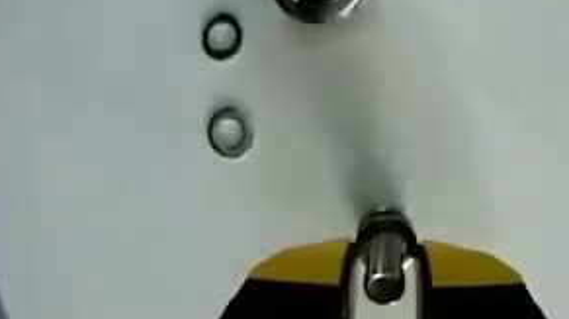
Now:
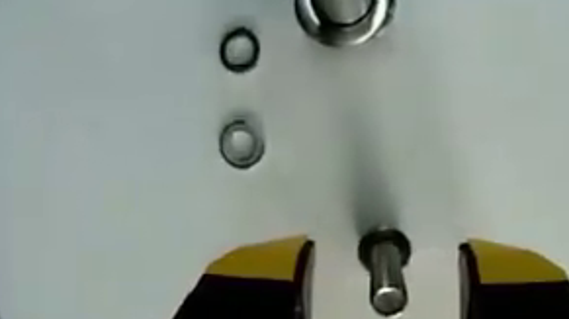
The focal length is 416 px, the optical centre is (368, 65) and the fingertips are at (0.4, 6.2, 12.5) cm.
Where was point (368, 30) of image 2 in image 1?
[349, 1]
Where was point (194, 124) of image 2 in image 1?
[183, 117]
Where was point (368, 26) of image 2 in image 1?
out of view
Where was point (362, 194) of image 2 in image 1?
[359, 176]
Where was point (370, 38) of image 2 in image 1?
[352, 9]
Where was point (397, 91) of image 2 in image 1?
[386, 64]
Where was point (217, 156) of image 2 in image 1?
[207, 148]
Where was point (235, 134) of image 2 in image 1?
[223, 122]
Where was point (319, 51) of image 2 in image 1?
[301, 29]
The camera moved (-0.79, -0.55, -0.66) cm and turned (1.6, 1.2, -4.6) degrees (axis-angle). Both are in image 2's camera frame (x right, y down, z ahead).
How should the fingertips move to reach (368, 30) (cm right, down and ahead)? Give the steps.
Match in image 1: (349, 1)
Lens distortion: small
With the camera's turn undone = (349, 1) rotated by (-1.6, -1.2, 4.6) degrees = (345, 11)
Parallax in x = 345 - 368 = -23 px
Pixels from centre = 345 - 368 = -23 px
Depth = (focal length * move right - pixels from centre * move ahead) / parallax = (416 * (-0.79) - (-23) * (-0.66)) / (-23) = (-328.64 - 15.18) / (-23) = -343.82 / (-23) = 14.9 cm
Right of the camera = (x - centre x) * depth / focal length = (368 - 368) * 14.9 / 416 = 0.0 cm
Down from the camera = (y - centre y) * depth / focal length = (30 - 65) * 14.9 / 416 = -1.3 cm
From the fingertips = (right, down, depth) - fingertips = (0.0, -1.3, 14.9) - (0.4, 6.2, 12.5) = (-0.4, -7.5, 2.4) cm
If I closed now, would that point be between the fingertips? no
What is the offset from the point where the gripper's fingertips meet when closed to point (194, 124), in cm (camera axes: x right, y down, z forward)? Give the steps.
Match in image 1: (183, 117)
Lens distortion: too large to triangulate
Depth by eye ≈ 15.7 cm
Right of the camera ≈ -7.1 cm
Down from the camera ≈ 2.4 cm
From the fingertips = (right, down, depth) - fingertips = (-7.1, 2.4, 15.7) - (0.4, 6.2, 12.5) = (-7.5, -3.8, 3.2) cm
If I closed now, would that point be between the fingertips? no
